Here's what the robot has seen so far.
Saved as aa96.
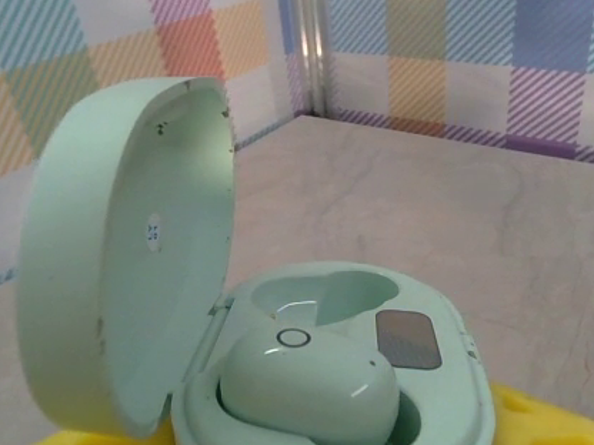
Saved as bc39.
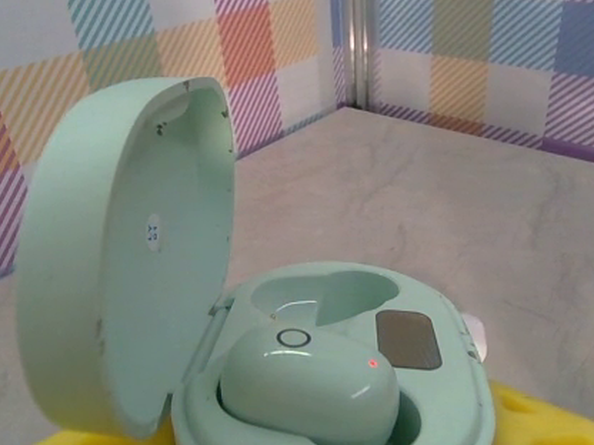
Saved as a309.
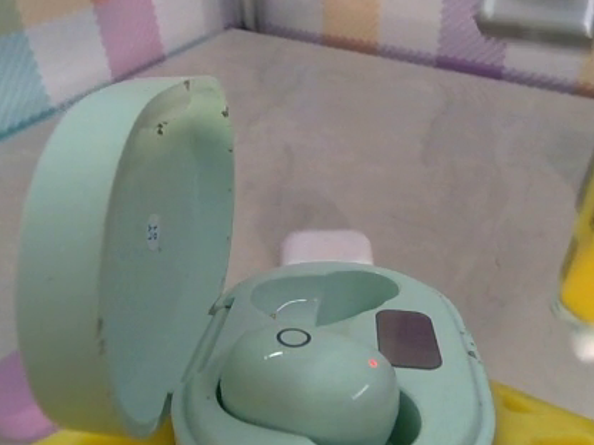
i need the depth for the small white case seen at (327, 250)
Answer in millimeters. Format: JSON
{"answer_mm": 373}
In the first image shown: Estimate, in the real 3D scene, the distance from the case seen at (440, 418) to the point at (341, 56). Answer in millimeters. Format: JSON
{"answer_mm": 805}
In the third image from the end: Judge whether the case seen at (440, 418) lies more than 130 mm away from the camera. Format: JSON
{"answer": false}
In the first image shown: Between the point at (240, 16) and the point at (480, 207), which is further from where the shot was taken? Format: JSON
{"answer": "point at (240, 16)"}
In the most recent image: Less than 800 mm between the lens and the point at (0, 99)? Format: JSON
{"answer": true}
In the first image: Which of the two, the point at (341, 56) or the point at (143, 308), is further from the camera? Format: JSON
{"answer": "point at (341, 56)"}
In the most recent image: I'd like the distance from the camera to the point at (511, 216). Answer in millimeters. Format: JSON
{"answer_mm": 419}
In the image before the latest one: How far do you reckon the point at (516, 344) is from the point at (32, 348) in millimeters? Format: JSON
{"answer_mm": 396}
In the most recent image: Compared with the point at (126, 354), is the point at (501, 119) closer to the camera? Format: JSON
{"answer": false}
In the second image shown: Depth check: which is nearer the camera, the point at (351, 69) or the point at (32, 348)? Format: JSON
{"answer": "point at (32, 348)"}
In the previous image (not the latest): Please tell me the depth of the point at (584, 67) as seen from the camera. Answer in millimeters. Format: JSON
{"answer_mm": 662}
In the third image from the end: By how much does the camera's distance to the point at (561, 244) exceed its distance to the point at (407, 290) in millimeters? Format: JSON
{"answer_mm": 374}
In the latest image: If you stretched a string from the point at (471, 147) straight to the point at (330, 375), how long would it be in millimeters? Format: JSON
{"answer_mm": 475}
